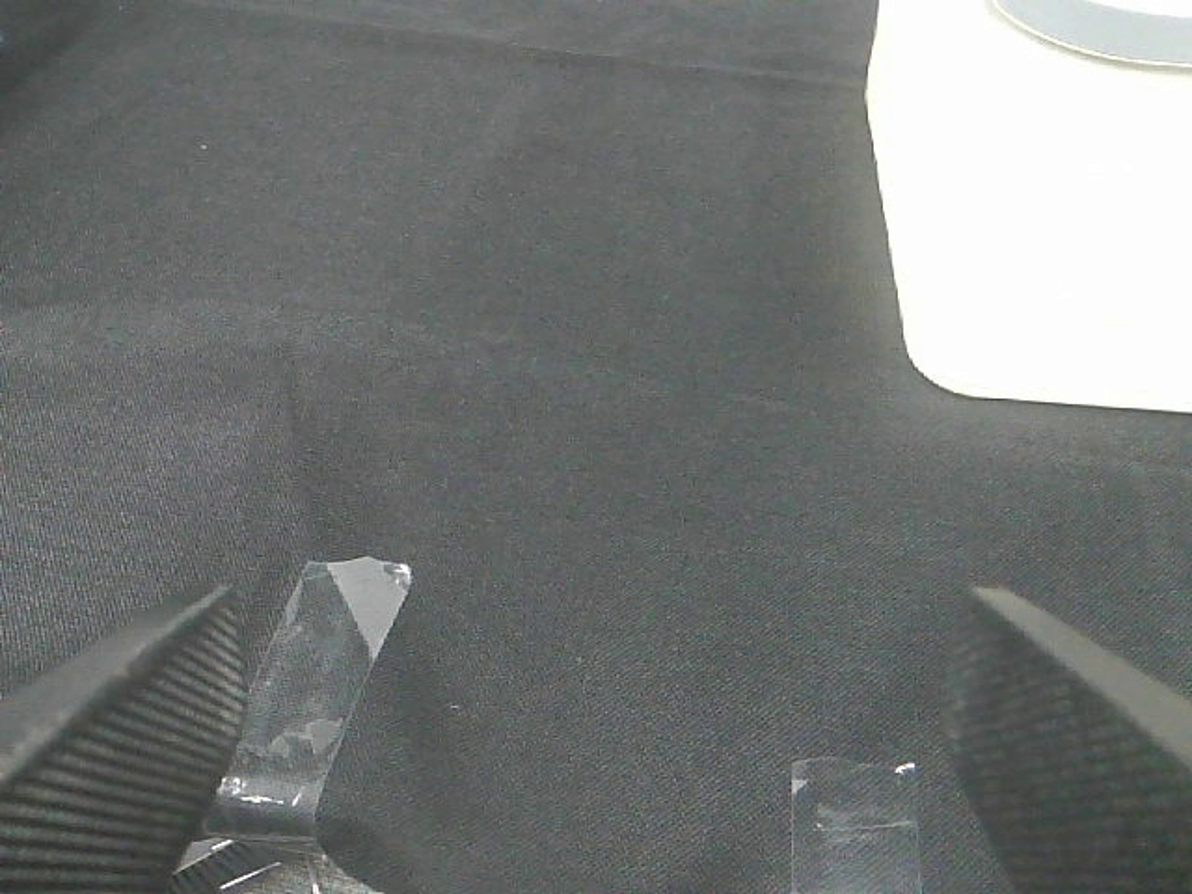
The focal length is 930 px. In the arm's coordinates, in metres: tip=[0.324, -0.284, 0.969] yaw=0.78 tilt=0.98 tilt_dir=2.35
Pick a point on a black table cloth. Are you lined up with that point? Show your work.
Black table cloth: pixel (561, 373)
Spot straight below the gripper: below the image
Offset right in the image ≈ -0.008 m
Offset up in the image ≈ 0.244 m
Image right, in the arm's axes = (cos(yaw), sin(yaw)) = (cos(0.78), sin(0.78)) = (0.711, 0.703)
Image up, in the arm's axes = (-sin(yaw), cos(yaw)) = (-0.703, 0.711)
Move = offset right · image right + offset up · image up = -0.008 · (0.711, 0.703) + 0.244 · (-0.703, 0.711) = (-0.177, 0.168) m
Goal = tip + move = (0.324, -0.284) + (-0.177, 0.168) = (0.147, -0.116) m
Distance to move = √((-0.177)² + 0.168²) = 0.244 m
Lined up (within 0.02 m)? 0.244 ≥ 0.02, so no
